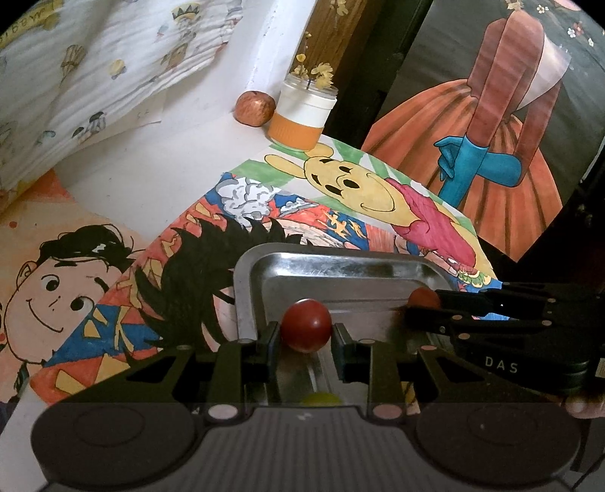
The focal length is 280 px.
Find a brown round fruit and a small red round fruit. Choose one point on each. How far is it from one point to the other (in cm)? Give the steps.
Brown round fruit: pixel (255, 108), depth ~ 38.9 cm
Small red round fruit: pixel (305, 330), depth ~ 15.2 cm
Offset across the image ~ 29.1 cm
Depth offset = 38.9 - 15.2 = 23.7 cm
Straight-line distance = sqrt(offset across the image**2 + depth offset**2) = sqrt(29.1**2 + 23.7**2) = 37.5 cm
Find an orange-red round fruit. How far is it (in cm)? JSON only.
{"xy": [423, 298], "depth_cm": 21.2}
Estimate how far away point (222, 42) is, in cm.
25.8
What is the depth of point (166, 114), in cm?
28.7
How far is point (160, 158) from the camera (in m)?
0.266
